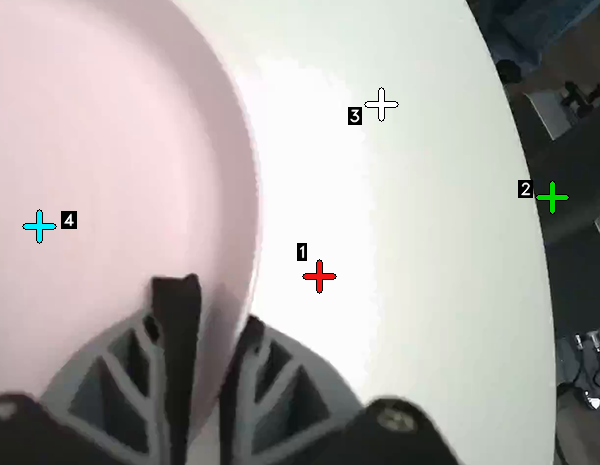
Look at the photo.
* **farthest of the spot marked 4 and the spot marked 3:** The spot marked 3
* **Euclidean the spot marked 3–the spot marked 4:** 11 cm
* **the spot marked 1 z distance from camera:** 13 cm
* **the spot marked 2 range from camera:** 54 cm
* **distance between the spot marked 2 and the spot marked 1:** 50 cm
